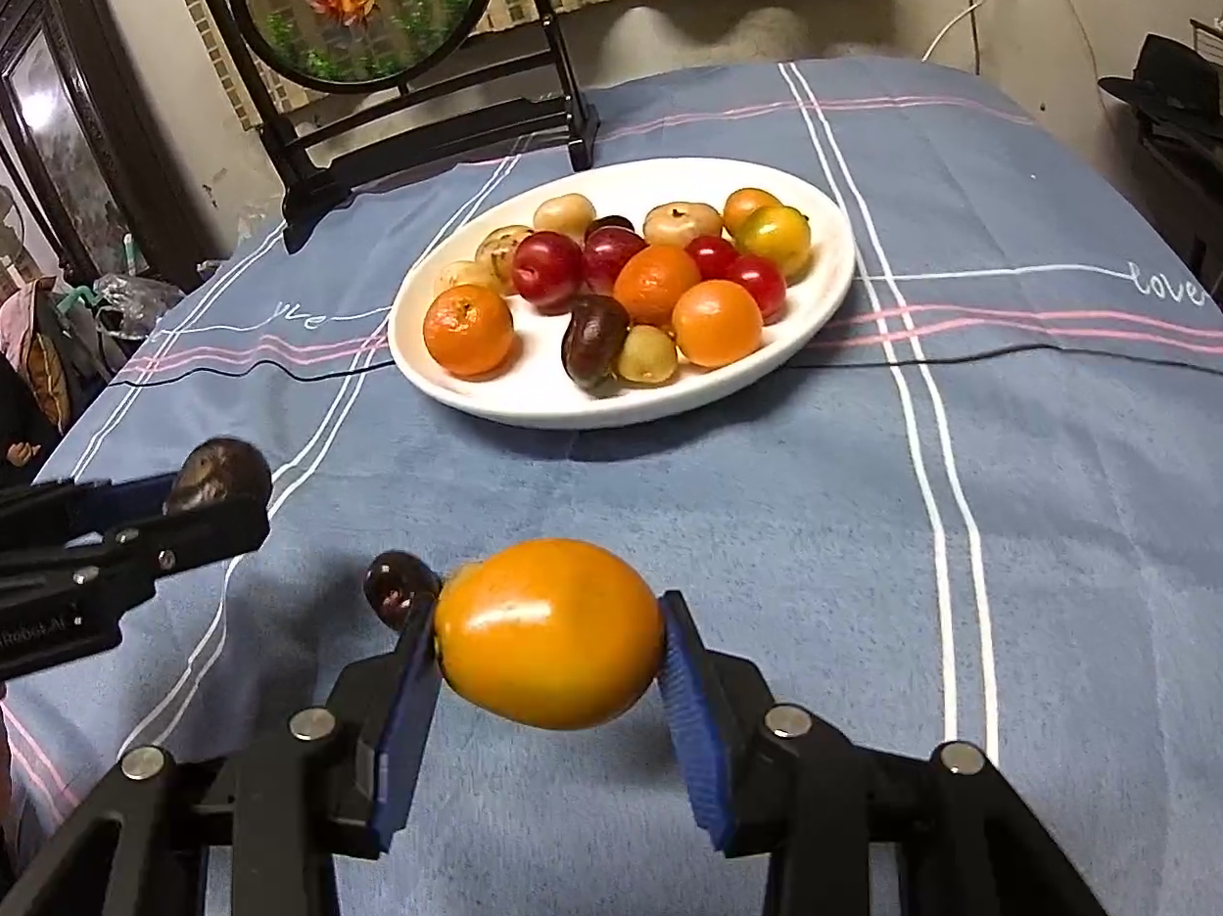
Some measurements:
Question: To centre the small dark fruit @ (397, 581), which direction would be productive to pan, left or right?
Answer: Left

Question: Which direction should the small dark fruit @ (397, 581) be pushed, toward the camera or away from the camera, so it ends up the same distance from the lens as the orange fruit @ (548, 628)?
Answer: Toward the camera

